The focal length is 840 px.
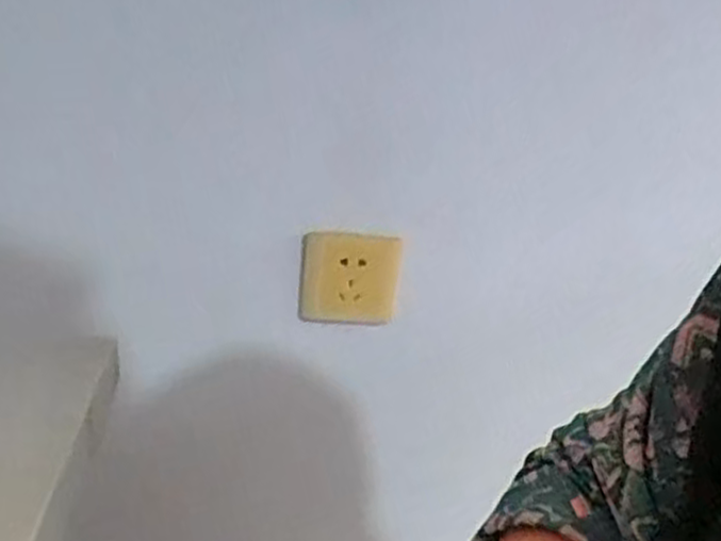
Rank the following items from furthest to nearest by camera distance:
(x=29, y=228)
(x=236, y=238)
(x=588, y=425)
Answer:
(x=236, y=238), (x=29, y=228), (x=588, y=425)

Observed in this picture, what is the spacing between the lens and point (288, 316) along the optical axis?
2.837 ft

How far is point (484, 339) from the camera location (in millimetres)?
896

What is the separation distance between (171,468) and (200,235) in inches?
9.78

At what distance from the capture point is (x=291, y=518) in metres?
0.89

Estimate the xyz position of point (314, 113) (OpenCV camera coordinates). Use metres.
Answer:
(-0.032, -0.111, 0.597)

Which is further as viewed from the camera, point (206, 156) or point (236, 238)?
point (236, 238)

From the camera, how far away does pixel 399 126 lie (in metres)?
0.70

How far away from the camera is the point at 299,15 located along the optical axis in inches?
18.53

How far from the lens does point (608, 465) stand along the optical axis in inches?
13.95

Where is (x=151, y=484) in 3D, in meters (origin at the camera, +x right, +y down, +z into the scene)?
(-0.198, 0.202, 0.795)

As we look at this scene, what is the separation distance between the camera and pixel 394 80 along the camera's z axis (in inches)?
25.30

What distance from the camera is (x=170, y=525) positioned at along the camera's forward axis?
0.83 m

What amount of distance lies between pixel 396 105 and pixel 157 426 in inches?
13.91

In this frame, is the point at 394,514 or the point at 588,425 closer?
the point at 588,425

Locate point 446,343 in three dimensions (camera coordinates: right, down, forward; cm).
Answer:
(8.9, 7.6, 87.6)

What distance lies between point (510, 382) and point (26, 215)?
55.3 centimetres

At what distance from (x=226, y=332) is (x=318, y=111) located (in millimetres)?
321

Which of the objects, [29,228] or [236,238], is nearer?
[29,228]

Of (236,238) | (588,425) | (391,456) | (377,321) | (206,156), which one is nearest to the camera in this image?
(588,425)

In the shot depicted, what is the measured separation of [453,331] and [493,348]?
0.06 m

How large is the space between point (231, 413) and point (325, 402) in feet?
0.32

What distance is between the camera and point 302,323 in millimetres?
780
